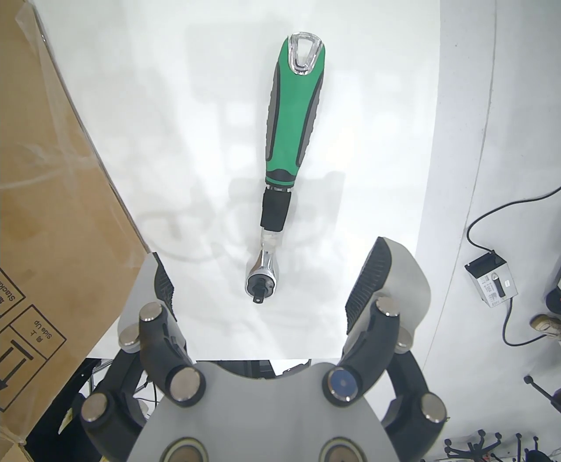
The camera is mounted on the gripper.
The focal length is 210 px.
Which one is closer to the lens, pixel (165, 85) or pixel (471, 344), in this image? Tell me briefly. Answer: pixel (165, 85)
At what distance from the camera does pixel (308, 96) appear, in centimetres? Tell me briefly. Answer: About 11.5 centimetres.
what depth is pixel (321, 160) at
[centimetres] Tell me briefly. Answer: 15.8 centimetres, roughly.
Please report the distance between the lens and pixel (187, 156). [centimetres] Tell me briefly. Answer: The depth is 16.5 centimetres.
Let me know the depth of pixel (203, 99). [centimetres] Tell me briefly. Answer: The camera is 14.4 centimetres from pixel (203, 99).
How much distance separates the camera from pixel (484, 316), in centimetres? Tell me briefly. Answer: 101.7 centimetres from the camera.
